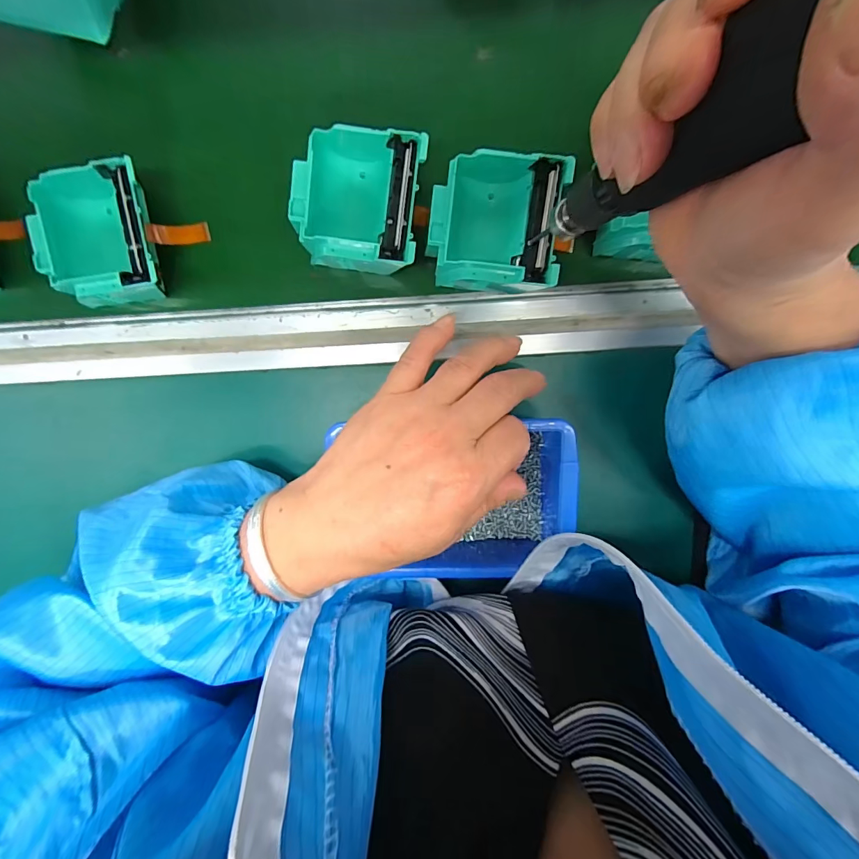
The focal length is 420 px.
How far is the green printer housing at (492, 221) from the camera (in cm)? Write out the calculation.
Opposite edges: (434, 185), (570, 184)
True size ~ 8.5 cm
Size in pixels = sqrt((570 - 434)**2 + (185 - 184)**2) = 136 px
Depth = focal length * true size / size in pixels = 420 * 8.5 / 136 = 26.2 cm
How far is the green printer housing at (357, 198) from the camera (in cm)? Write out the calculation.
Opposite edges: (357, 126), (357, 271)
True size ~ 9.2 cm
Size in pixels = 271 - 126 = 145 px
Depth = focal length * true size / size in pixels = 420 * 9.2 / 145 = 26.6 cm
